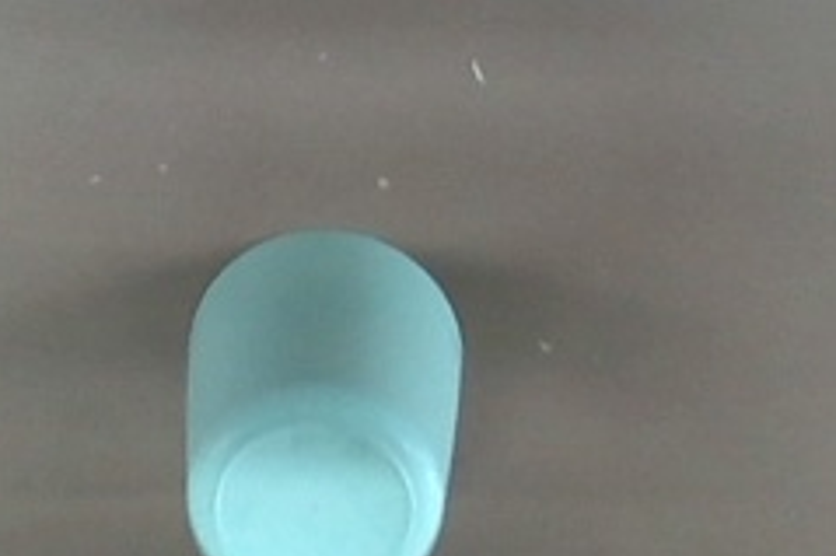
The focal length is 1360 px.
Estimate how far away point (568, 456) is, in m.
0.386
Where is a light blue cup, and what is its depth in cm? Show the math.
Pixel: (323, 347)
Edge pixels: (187, 418), (452, 430)
Span in pixels = sqrt((452 - 187)^2 + (430 - 418)^2) = 265 px
Actual span ≈ 6.2 cm
Depth = focal length * actual span / span in pixels = 1360 * 6.2 / 265 = 31.8 cm
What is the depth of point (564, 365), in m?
0.378
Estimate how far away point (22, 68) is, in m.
0.353
